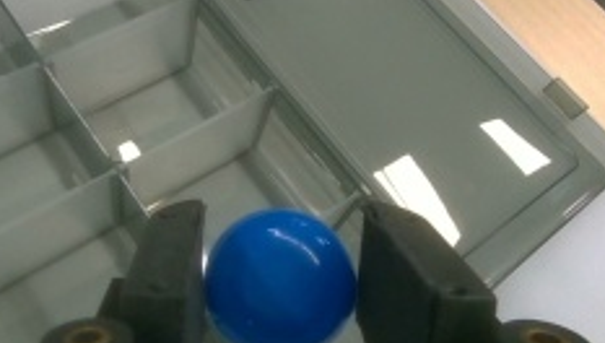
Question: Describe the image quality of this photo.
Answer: Slightly blurry, with bright reflections

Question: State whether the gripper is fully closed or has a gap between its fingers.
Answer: There is a gap between its fingers

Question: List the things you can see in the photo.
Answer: A glossy blue ball, dark gripper fingers, and a translucent grey compartment box on a surface are in view.

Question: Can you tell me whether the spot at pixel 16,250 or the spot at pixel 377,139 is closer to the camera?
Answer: The spot at pixel 16,250

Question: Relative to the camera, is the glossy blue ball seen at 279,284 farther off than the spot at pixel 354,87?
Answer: Nope

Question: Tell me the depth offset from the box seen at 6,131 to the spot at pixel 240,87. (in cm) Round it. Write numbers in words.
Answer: Five centimetres

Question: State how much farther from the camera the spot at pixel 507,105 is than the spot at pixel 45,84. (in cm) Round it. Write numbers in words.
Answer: Nine centimetres

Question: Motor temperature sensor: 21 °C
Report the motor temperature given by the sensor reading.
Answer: The motor temperature is 21 °C.

